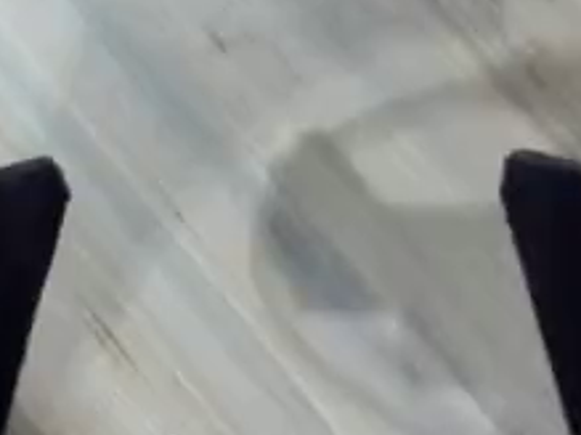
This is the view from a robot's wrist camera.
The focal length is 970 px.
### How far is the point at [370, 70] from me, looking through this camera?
Approximately 38.7 centimeters.

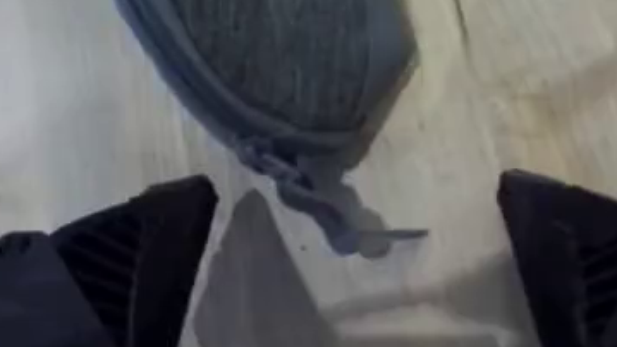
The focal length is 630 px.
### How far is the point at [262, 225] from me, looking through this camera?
Approximately 23.5 centimeters.

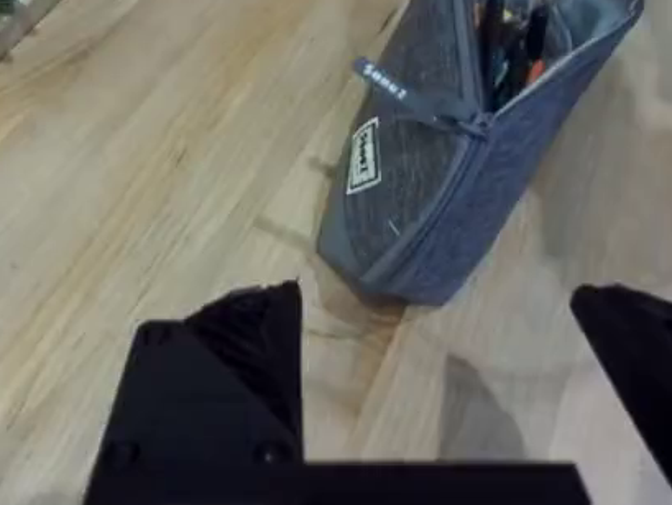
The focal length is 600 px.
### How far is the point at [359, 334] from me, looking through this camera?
Approximately 30.2 centimeters.

